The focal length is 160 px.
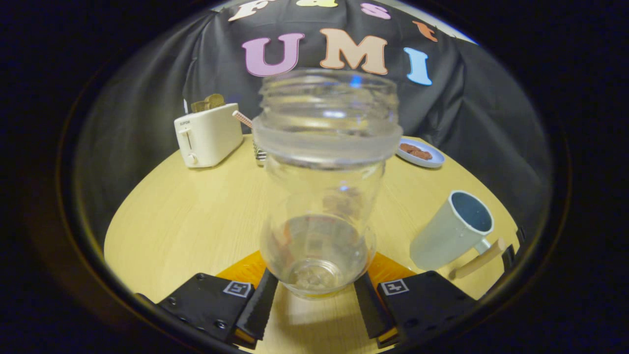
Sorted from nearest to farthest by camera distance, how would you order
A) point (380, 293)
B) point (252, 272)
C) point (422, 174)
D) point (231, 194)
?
point (380, 293)
point (252, 272)
point (231, 194)
point (422, 174)

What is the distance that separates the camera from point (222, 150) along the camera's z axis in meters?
0.356

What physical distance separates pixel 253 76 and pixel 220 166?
55.0cm

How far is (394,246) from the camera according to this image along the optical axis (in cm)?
18.4

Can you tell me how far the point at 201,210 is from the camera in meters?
0.216

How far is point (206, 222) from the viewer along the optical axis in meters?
0.195

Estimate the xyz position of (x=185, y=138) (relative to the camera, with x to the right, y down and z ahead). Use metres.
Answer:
(-0.307, -0.119, 0.265)

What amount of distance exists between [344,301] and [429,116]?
1049 mm

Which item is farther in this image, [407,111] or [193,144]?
[407,111]

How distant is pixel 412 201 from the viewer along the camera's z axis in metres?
0.267

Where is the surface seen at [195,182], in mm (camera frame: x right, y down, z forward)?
(-275, -2, 284)

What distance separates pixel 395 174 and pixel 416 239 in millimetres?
213

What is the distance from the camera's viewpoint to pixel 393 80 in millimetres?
597

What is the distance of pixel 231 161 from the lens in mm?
371

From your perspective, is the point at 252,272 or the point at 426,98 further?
the point at 426,98

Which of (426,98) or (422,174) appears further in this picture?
(426,98)

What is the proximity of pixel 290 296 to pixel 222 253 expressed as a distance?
10.1 cm

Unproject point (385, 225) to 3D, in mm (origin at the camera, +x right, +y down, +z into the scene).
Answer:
(99, 72, 218)

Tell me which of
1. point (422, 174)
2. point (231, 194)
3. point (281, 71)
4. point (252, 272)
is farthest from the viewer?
point (281, 71)

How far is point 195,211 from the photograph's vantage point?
211 millimetres

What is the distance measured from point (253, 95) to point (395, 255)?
32.39 inches

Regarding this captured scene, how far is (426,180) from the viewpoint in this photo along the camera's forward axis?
0.336 meters

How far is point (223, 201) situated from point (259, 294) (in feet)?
0.741
